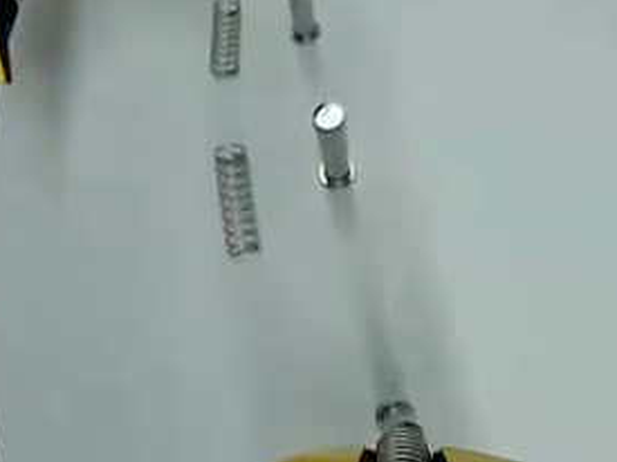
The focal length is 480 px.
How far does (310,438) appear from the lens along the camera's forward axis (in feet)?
0.62

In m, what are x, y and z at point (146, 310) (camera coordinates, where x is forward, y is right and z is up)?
(0.217, -0.078, -0.036)

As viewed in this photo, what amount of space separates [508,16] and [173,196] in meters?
0.23

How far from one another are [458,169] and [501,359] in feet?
0.31

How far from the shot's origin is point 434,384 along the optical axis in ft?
0.63

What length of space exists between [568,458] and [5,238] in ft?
1.05

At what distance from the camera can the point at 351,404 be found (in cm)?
19.4

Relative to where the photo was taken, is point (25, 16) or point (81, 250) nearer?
point (81, 250)

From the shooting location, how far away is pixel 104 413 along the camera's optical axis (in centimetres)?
20.1

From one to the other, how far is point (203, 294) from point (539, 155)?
183 millimetres

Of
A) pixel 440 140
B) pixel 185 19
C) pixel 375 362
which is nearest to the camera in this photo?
pixel 375 362

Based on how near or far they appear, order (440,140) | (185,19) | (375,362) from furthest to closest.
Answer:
(185,19) → (440,140) → (375,362)

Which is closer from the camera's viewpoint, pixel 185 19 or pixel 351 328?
pixel 351 328

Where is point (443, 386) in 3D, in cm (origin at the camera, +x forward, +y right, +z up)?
(19.2, 5.7, -6.8)

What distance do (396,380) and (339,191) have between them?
92mm

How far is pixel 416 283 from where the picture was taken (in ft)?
0.69

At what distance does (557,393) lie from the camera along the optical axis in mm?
185

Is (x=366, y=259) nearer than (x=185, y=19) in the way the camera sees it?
Yes

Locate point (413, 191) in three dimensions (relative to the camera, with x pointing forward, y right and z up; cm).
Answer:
(22.5, 5.0, 1.9)

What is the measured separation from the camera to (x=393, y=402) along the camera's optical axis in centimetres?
19.2

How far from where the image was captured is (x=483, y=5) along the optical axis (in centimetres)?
26.7

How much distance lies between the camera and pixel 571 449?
17.5 centimetres

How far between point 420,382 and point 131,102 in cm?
21.9
